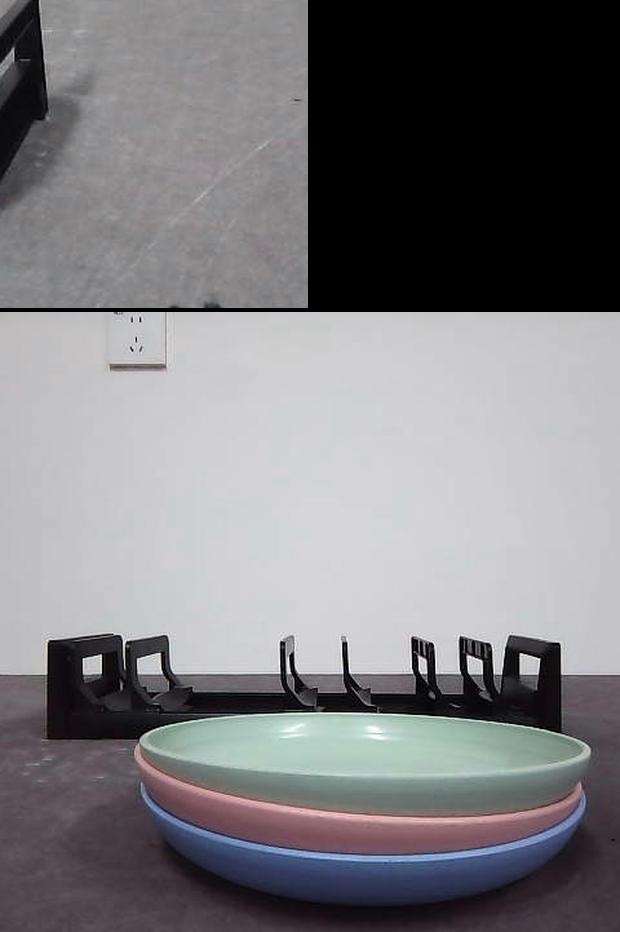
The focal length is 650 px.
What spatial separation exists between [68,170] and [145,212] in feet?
0.190

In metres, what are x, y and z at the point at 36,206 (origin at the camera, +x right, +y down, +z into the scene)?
(-0.061, 0.027, 0.340)

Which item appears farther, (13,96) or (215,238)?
(13,96)

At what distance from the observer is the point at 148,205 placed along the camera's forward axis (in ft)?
1.127

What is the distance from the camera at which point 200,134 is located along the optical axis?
0.406 meters

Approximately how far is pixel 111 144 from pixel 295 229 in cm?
12.6

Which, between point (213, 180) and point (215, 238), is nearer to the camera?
point (215, 238)

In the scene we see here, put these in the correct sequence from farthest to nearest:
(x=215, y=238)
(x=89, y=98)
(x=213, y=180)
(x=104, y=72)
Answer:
(x=104, y=72)
(x=89, y=98)
(x=213, y=180)
(x=215, y=238)

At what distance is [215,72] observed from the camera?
0.483 m

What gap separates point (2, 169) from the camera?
0.358 meters

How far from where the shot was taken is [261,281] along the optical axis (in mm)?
296

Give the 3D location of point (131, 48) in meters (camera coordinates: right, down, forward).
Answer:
(-0.017, -0.083, 0.514)

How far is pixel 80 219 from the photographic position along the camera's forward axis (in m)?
0.332

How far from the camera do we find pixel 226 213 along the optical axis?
1.111 ft

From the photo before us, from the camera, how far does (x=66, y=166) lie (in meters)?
0.373

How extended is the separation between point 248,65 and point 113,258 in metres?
0.239

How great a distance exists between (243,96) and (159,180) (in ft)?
0.393

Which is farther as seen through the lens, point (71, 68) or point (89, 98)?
point (71, 68)

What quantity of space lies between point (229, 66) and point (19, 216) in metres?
0.224

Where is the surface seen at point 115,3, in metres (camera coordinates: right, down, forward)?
(-0.034, -0.137, 0.598)

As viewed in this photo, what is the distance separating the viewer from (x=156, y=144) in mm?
395

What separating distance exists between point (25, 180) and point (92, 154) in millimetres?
45

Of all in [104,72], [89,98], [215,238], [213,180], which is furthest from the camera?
[104,72]
